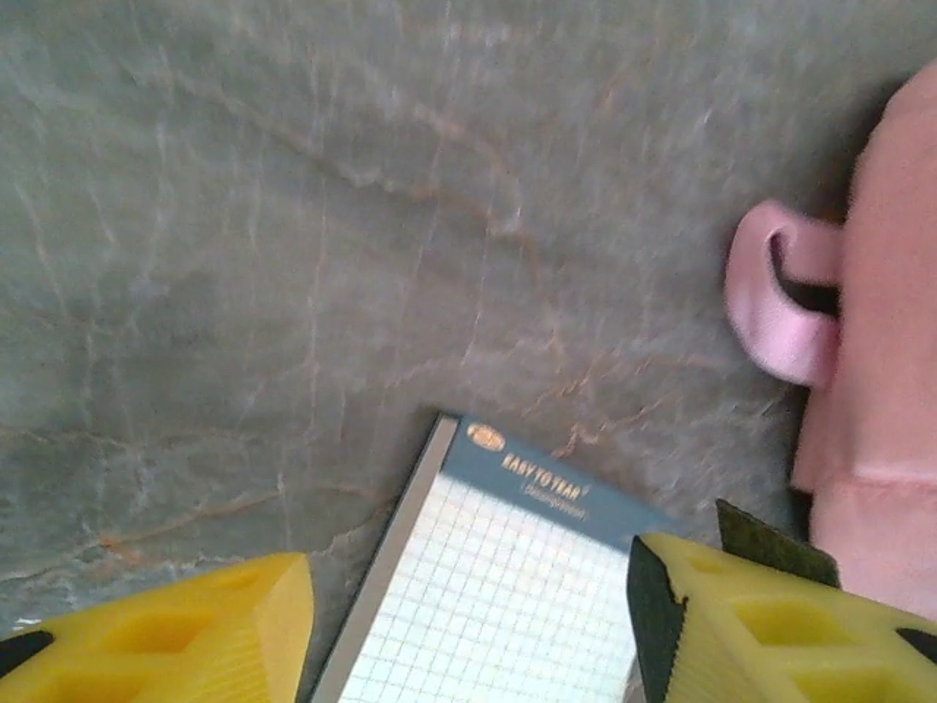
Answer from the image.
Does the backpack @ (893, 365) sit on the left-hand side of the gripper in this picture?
nope
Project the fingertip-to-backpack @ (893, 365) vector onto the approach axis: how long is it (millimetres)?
96 mm
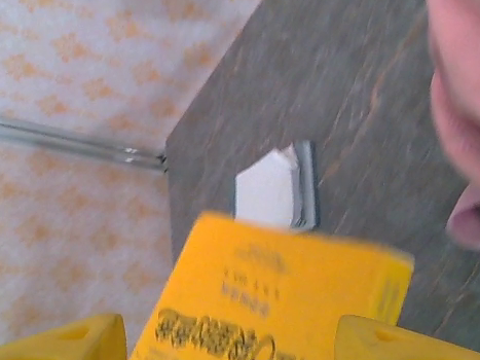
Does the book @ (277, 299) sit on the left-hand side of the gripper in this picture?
nope
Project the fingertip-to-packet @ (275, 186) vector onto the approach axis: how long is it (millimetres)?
328 mm
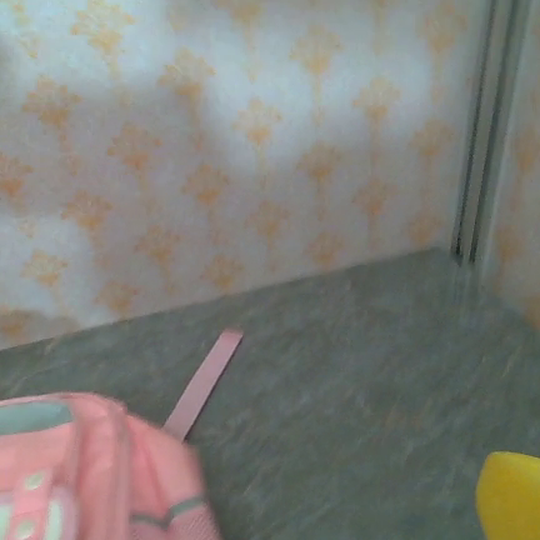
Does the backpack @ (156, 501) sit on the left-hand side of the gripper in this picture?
yep
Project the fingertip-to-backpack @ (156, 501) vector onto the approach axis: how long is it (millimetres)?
193 mm
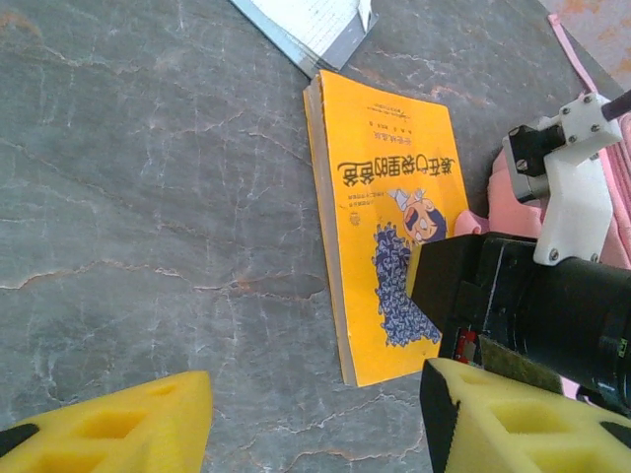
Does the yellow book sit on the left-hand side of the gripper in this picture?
nope
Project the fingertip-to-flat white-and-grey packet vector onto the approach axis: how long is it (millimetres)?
254 mm
